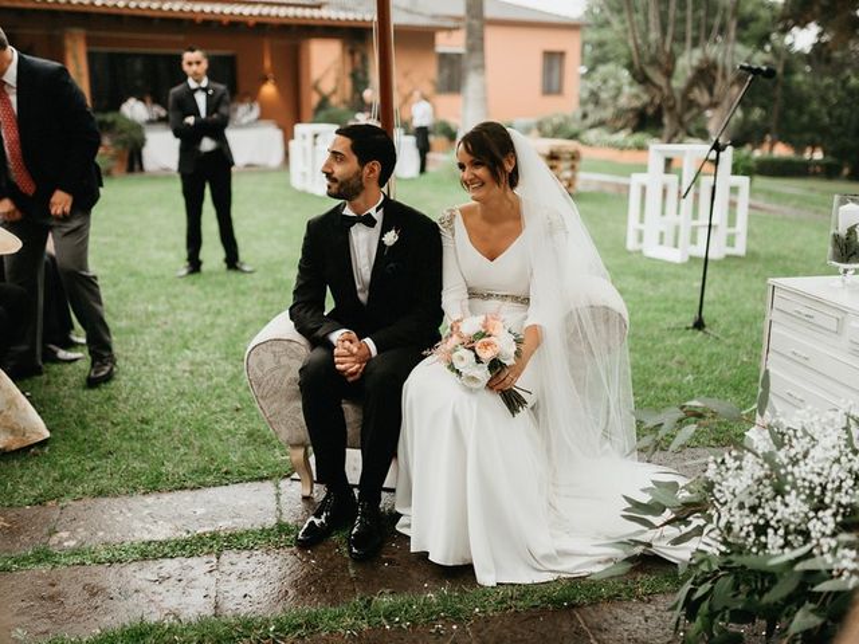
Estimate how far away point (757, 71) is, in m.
5.70
